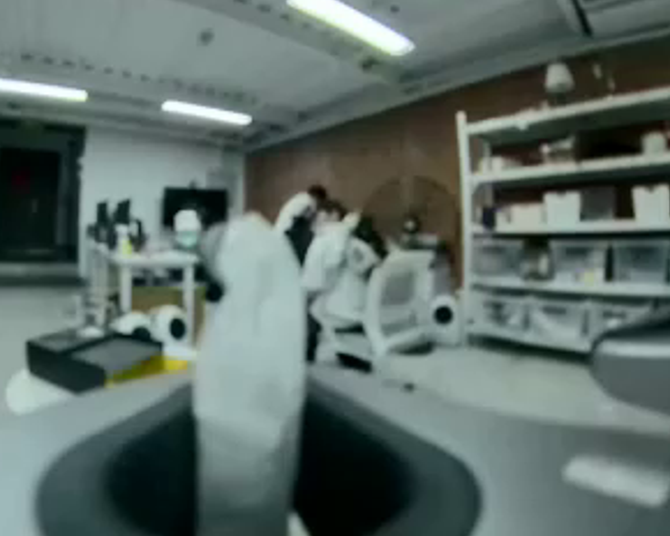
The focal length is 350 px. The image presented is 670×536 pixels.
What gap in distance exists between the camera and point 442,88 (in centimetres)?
346.2

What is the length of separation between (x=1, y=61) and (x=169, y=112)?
2358 millimetres

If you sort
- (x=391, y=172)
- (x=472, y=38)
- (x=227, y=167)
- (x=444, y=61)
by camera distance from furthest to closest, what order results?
(x=227, y=167) > (x=391, y=172) > (x=444, y=61) > (x=472, y=38)

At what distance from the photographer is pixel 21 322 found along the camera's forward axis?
241.8cm

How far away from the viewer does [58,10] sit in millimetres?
1737

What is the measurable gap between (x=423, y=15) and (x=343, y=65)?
2.955 feet

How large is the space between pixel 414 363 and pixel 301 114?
13.140ft

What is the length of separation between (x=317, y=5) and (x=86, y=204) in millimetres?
4122

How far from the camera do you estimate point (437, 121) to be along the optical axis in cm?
360.8

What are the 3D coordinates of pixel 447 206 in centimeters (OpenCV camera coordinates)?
(95.5, -49.1, 295.2)

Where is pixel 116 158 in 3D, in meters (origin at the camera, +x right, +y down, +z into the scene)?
(-3.142, -1.531, 4.197)

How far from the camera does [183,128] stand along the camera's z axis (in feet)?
15.461

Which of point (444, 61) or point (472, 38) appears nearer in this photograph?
point (472, 38)

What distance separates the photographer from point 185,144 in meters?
4.948

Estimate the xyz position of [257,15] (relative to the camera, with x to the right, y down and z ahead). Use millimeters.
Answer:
(-538, -2021, 2271)

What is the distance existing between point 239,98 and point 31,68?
8.952 ft

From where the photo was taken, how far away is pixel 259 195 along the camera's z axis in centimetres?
572.9

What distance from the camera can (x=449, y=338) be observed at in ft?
10.035

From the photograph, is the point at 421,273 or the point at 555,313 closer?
the point at 421,273

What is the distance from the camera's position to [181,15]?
2199mm

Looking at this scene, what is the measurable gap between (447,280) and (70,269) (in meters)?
4.959

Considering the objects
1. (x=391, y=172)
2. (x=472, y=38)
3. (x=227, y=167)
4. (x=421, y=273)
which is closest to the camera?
(x=421, y=273)

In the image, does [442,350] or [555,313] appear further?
[442,350]
